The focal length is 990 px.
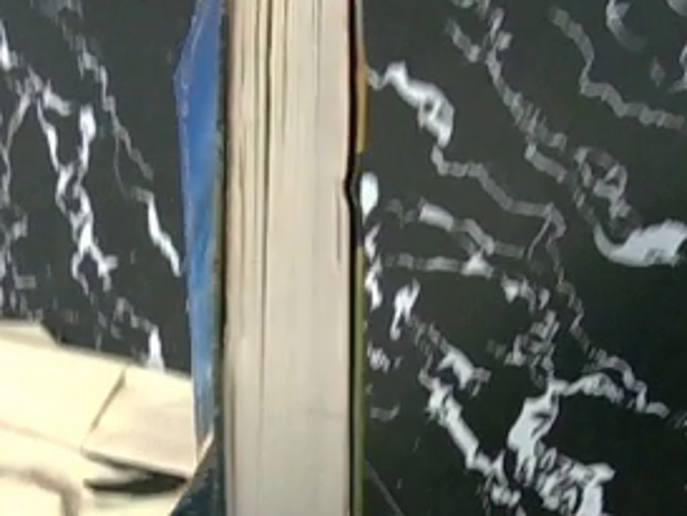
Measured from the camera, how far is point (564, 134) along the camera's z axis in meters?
0.405

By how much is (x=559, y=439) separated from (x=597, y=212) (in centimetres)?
8.9

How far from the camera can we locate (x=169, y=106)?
1.748 ft

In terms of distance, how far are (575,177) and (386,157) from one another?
0.293 ft

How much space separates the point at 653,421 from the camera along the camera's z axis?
0.348 metres

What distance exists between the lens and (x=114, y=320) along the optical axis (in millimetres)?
502

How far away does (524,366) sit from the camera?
0.380 metres

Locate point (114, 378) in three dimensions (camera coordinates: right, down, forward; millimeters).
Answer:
(-109, 57, 461)

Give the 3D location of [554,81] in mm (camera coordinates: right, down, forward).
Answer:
(86, -72, 415)

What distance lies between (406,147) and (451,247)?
5.6 centimetres

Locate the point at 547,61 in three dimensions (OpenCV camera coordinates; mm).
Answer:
(84, -81, 421)

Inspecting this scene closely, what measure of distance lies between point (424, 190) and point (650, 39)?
10.8 centimetres

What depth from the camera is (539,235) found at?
0.396 metres

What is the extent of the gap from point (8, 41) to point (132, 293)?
0.758 feet

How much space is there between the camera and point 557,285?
0.385 metres

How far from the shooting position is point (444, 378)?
0.396 meters

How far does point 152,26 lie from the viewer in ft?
1.847

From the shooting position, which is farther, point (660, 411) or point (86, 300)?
point (86, 300)

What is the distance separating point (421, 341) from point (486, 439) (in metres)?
0.051
